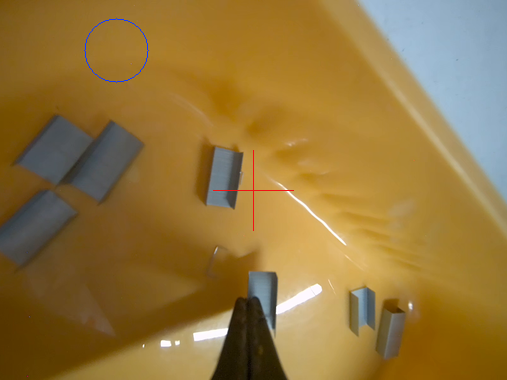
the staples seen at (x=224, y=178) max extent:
2.3 centimeters
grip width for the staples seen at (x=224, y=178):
1.4 centimeters
